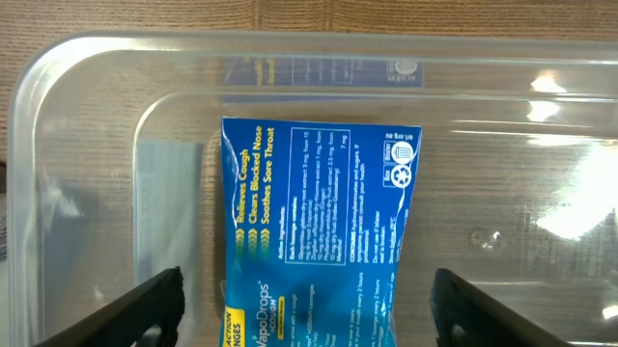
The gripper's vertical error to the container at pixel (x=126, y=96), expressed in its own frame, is 0.036 meters up.
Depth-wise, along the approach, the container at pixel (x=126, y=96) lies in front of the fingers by 0.096 meters.
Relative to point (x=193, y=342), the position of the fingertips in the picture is higher.
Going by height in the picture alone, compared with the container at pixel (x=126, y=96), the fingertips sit lower.
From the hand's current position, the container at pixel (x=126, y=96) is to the left.
